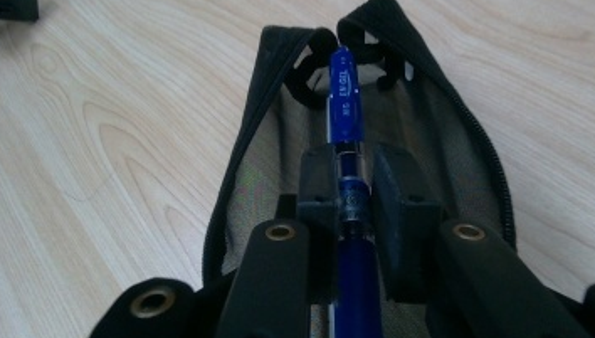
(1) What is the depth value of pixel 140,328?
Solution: 55 millimetres
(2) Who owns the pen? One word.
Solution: Unknown
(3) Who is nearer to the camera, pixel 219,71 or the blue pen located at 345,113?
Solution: the blue pen located at 345,113
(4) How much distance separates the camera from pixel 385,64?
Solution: 194 millimetres
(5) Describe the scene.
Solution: A black robotic gripper is positioned around a blue pen, with an open, dark fabric zippered pouch beneath it. The pouch rests on a light surface with a wood-grain pattern.
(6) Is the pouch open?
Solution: Yes, the pouch is unzipped and its inside is visible.
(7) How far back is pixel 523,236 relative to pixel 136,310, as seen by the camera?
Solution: 101 millimetres
